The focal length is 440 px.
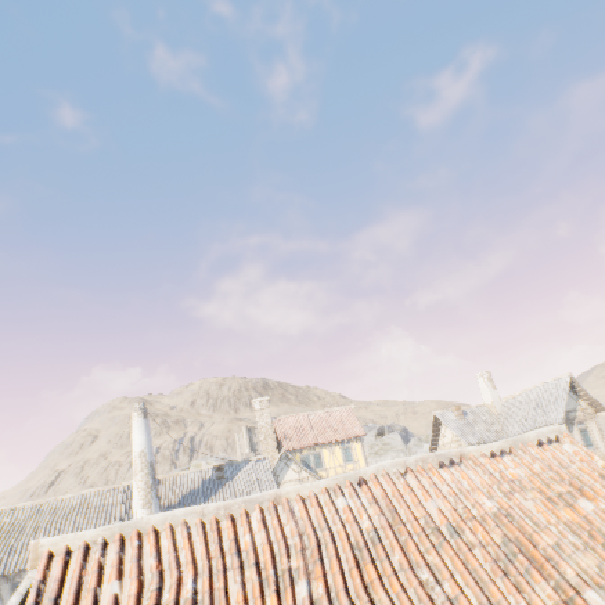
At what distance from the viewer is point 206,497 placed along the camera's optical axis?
73.0 ft

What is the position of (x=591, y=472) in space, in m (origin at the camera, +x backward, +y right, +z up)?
(-6.00, 4.32, -2.60)

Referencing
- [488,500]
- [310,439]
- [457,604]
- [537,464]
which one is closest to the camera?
[457,604]

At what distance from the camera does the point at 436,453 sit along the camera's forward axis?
6.46 meters

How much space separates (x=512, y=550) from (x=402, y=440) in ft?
237

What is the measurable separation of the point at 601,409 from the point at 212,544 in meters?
31.4

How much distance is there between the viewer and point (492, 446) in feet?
21.8

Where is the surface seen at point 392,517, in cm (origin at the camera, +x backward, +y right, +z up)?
(-542, 118, -286)

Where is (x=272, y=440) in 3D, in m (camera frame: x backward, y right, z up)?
(-35.48, -2.39, -11.74)

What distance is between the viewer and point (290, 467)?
108 feet

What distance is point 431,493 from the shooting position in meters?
5.81

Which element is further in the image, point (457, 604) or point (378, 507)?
point (378, 507)

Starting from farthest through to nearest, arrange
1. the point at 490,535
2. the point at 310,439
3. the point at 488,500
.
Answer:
the point at 310,439 > the point at 488,500 > the point at 490,535

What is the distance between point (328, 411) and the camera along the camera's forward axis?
37570 mm

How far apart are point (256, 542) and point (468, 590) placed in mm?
2510

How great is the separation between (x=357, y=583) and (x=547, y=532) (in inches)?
99.9

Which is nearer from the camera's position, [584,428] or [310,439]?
[584,428]

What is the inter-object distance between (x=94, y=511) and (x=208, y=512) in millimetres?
20134

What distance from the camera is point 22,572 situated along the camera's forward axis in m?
19.0

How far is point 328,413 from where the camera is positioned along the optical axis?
1473 inches

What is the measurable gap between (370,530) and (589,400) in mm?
29629

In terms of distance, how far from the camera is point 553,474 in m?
6.00

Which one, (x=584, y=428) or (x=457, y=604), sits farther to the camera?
(x=584, y=428)
